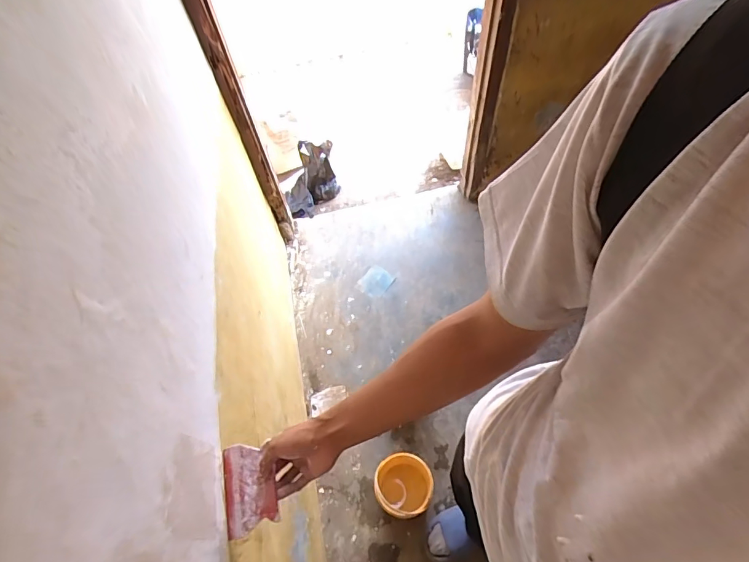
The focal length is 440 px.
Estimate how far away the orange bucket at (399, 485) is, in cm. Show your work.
Edges: (403, 452), (403, 519)
True size ≈ 19.6 cm
Size in the image = 519 − 452 = 67 px
Depth = focal length × true size / size in the image = 440 × 19.6 / 67 = 128.7 cm
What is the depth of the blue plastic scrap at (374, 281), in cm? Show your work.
Edges: (386, 270), (365, 294)
True size ≈ 12.5 cm
Size in the image = √((386 − 365)² + (294 − 270)²) = 32 px
Depth = focal length × true size / size in the image = 440 × 12.5 / 32 = 171.9 cm
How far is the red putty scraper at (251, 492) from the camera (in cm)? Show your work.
Edges: (237, 444), (244, 537)
True size ≈ 13.1 cm
Size in the image = √((244 − 237)² + (537 − 444)²) = 93 px
Depth = focal length × true size / size in the image = 440 × 13.1 / 93 = 62.0 cm
